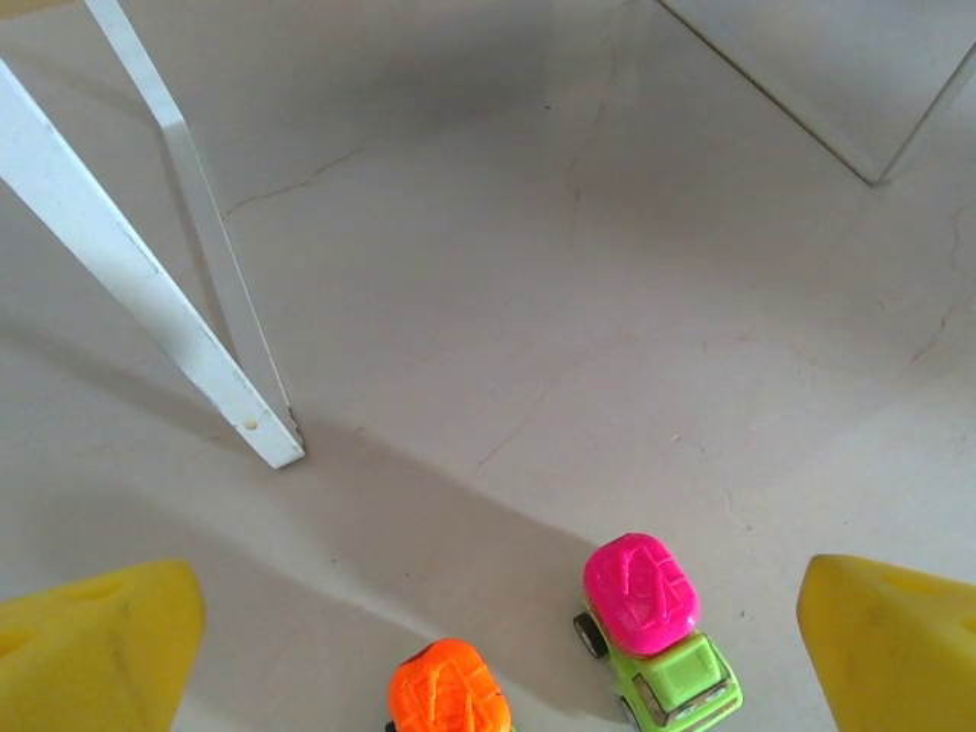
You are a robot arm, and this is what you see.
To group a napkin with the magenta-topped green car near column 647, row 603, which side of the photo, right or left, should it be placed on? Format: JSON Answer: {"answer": "right"}
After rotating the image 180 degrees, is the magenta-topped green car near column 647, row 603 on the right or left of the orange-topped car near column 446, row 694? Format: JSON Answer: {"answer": "left"}
